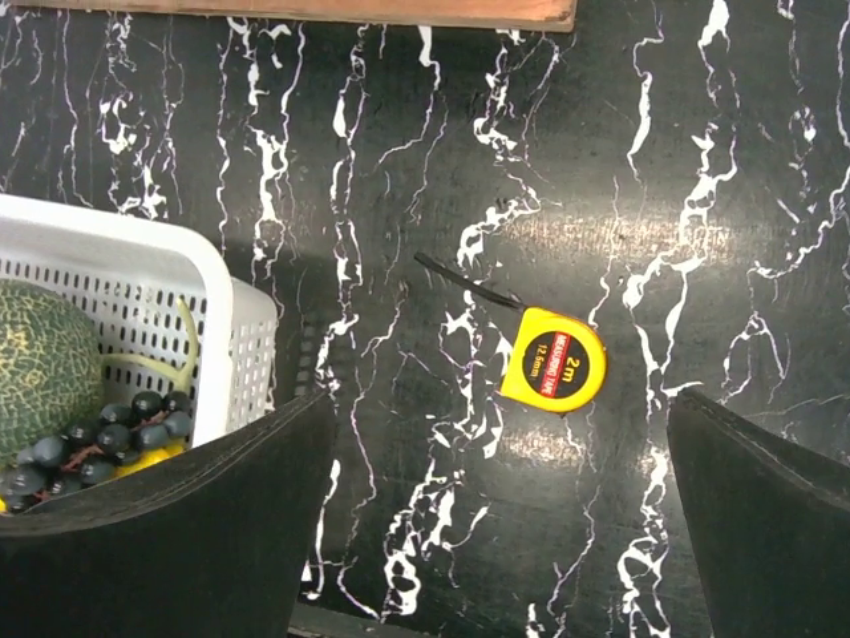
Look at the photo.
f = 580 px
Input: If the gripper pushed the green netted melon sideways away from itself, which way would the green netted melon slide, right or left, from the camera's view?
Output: left
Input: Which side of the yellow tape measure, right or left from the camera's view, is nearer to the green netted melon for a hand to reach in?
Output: left
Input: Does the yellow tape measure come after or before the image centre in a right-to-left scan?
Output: before
